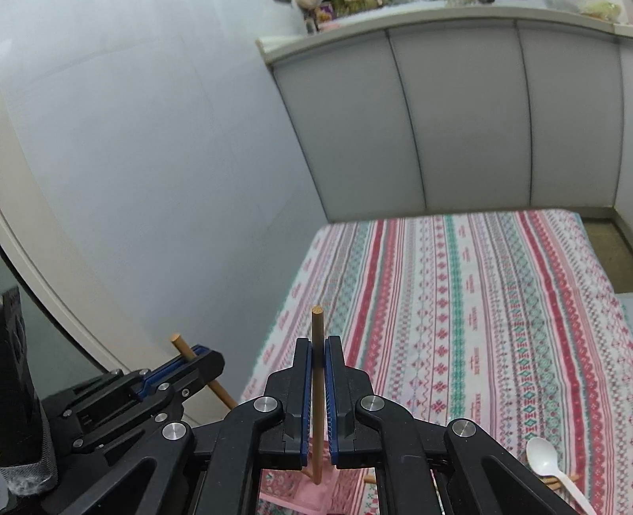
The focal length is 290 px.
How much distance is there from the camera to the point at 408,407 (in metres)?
0.312

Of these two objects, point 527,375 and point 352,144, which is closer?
point 527,375

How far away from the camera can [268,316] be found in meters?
0.804

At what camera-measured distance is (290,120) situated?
3.029ft

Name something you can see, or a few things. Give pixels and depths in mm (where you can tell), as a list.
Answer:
- pink basket (296, 493): 263 mm
- white plastic spoon (544, 461)

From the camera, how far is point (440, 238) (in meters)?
0.527

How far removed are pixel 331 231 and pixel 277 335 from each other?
0.283m

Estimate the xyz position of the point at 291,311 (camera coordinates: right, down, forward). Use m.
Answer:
(-0.047, 0.077, 0.508)

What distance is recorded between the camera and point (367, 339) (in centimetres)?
41.5

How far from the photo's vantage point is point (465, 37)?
56.0cm

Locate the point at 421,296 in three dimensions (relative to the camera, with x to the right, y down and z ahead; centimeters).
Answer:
(16.1, 4.6, 44.2)

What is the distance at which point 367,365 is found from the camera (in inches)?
15.04

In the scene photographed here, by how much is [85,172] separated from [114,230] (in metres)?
0.114

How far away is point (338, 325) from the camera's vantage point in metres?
0.452

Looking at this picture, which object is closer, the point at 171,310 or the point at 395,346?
the point at 395,346

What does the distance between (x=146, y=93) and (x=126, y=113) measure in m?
0.069

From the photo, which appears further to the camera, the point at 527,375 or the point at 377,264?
the point at 377,264

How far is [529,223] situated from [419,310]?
0.305 metres
